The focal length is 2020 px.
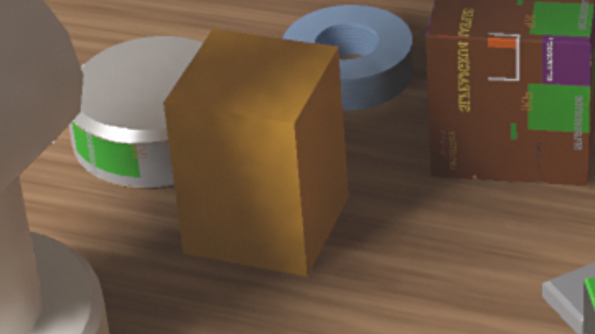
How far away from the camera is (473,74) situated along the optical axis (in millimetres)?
907

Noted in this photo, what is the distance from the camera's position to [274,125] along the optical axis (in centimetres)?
85.1

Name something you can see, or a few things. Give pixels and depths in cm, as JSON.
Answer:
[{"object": "box", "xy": [518, 38], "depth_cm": 89.2}]

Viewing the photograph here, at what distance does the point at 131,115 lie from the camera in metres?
0.944

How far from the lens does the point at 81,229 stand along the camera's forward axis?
93.6 centimetres

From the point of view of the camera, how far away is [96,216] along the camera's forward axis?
0.943 metres

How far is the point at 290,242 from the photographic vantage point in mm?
890

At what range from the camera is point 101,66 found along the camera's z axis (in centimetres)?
97.7

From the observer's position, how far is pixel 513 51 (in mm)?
896
